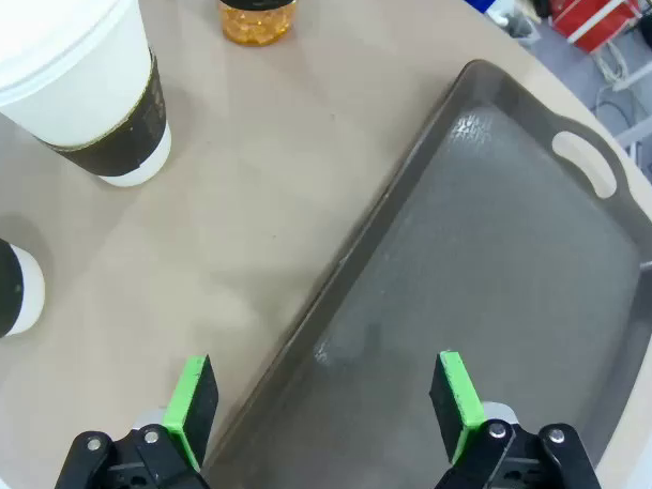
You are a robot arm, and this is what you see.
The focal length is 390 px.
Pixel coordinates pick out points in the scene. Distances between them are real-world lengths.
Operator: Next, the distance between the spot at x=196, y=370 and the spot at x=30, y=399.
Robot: 19.9 cm
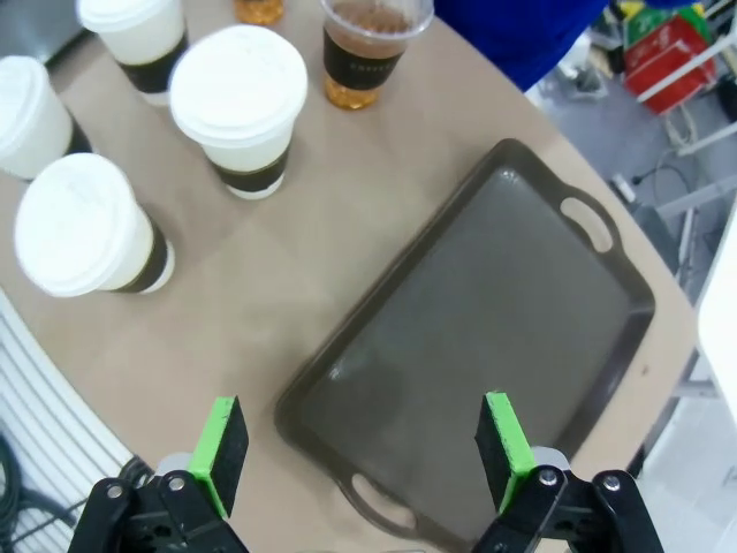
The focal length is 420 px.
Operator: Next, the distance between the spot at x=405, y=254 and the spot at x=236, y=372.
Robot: 19.0 cm
